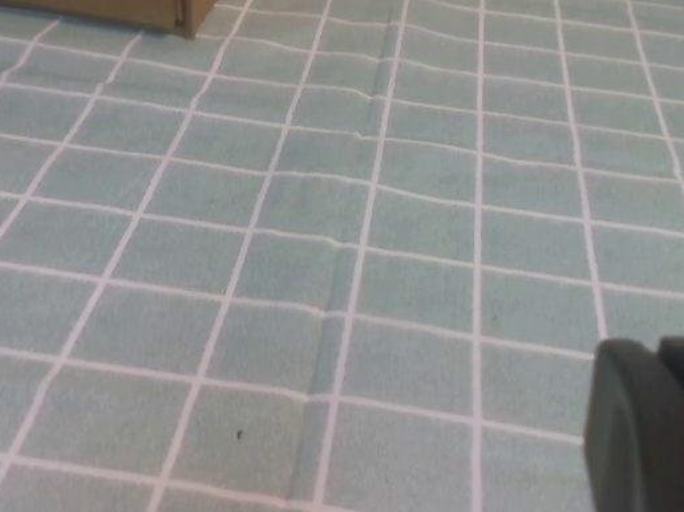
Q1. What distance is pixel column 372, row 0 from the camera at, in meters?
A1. 0.500 m from the camera.

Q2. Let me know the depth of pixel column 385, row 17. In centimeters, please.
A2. It's 48.3 cm away.

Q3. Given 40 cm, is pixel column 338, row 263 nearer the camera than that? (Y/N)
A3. Y

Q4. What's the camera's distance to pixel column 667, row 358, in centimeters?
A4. Around 10.6 cm.

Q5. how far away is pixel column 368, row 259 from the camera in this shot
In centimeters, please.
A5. Its depth is about 32.5 cm.

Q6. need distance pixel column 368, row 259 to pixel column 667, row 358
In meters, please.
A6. The distance is about 0.222 m.

